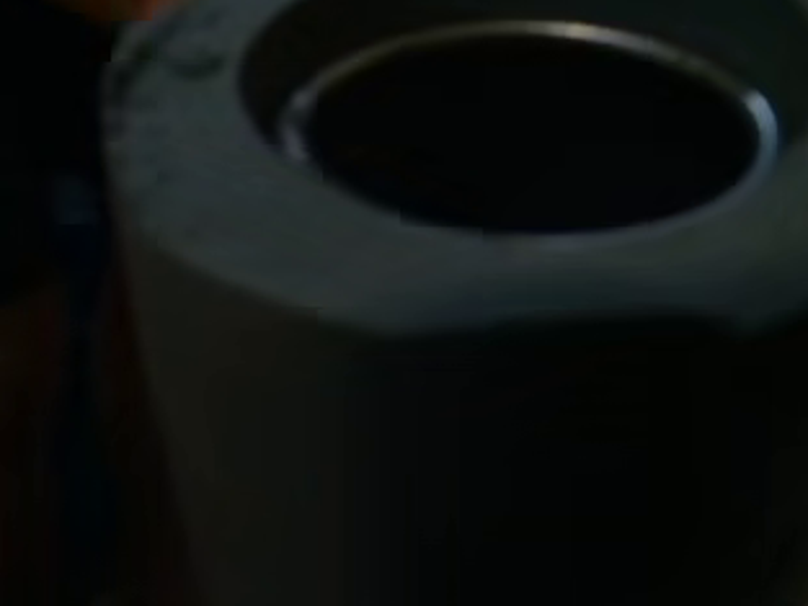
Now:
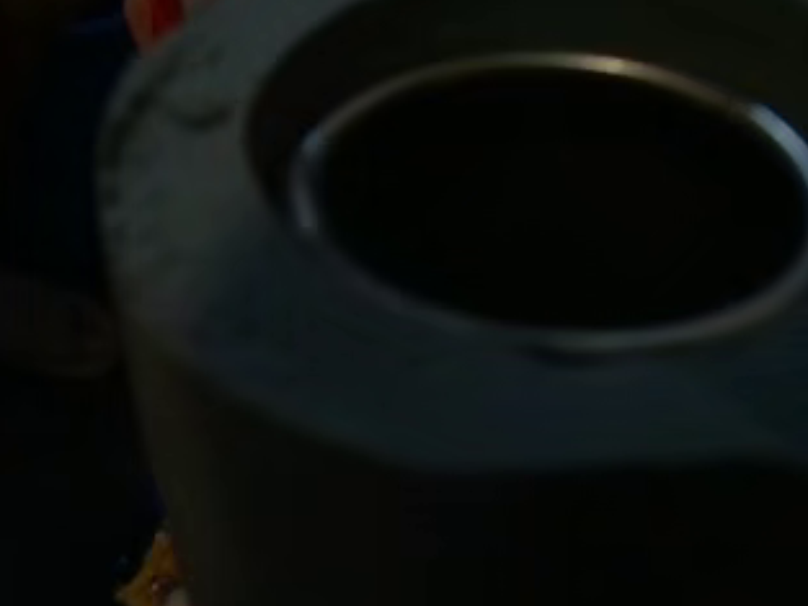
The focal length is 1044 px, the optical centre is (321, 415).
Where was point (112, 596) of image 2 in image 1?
out of view
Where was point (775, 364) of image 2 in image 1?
on the gripper
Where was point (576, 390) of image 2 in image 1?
on the gripper
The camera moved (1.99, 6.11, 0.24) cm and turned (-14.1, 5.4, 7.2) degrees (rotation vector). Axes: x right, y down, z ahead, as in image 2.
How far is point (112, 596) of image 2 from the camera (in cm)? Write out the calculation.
Match in image 1: out of view, so can't triangulate
Depth: about 84.5 cm
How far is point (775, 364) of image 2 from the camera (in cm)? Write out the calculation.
Match in image 1: it moves with the camera, so can't triangulate
Depth: about 4.4 cm
